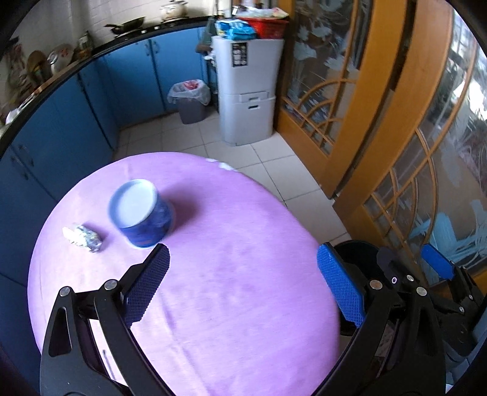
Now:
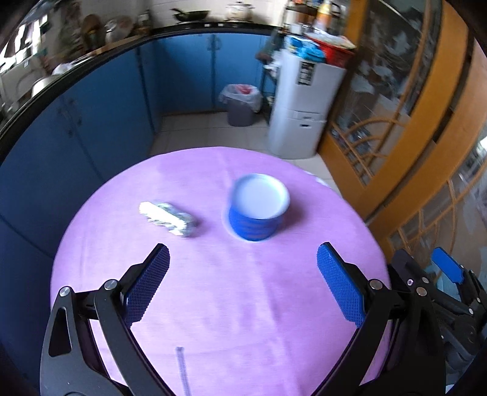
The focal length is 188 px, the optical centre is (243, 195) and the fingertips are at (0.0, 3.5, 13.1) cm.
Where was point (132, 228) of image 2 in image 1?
[65, 251]
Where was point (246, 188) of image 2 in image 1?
[124, 197]
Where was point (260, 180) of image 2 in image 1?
[136, 186]
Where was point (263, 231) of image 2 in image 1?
[143, 237]
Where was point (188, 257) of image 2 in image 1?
[98, 270]
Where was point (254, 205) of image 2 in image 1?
[129, 213]
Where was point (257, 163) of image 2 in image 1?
[155, 165]
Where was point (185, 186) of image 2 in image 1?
[96, 205]
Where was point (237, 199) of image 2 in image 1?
[116, 212]
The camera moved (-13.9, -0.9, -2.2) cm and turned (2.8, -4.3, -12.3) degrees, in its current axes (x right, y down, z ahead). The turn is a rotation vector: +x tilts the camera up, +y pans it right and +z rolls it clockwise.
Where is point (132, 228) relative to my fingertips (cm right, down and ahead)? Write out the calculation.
Match in image 1: (65, 251)
Lens distortion: too large to triangulate
Estimated depth ≈ 23.8 cm
Right of the camera ≈ -16.2 cm
Down from the camera ≈ 4.9 cm
Offset = (right, down, depth) - fingertips = (-16.2, 4.9, 23.8) - (0.0, 3.5, 13.1) = (-16.2, 1.4, 10.7) cm
Would closing now pinch that exact spot? no
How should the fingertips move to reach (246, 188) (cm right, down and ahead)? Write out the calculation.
Match in image 1: (124, 197)
Lens distortion: too large to triangulate
Estimated depth ≈ 23.6 cm
Right of the camera = (x - centre x) · depth / focal length = (246 - 243) · 23.6 / 188 = 0.4 cm
Down from the camera = (y - centre y) · depth / focal length = (188 - 195) · 23.6 / 188 = -0.9 cm
Offset = (right, down, depth) - fingertips = (0.4, -0.9, 23.6) - (0.0, 3.5, 13.1) = (0.4, -4.4, 10.5) cm
Would closing now pinch that exact spot? no
